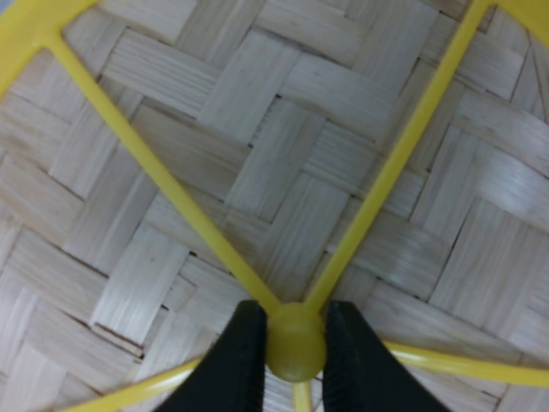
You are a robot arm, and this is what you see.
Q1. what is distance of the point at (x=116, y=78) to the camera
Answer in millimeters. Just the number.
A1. 132

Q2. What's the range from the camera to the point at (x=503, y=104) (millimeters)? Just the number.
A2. 128

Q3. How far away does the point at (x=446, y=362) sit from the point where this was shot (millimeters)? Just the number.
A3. 126

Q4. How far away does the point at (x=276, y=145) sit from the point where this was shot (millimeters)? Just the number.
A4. 129

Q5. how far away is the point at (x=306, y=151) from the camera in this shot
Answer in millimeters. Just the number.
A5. 128

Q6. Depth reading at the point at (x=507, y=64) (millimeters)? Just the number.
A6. 130

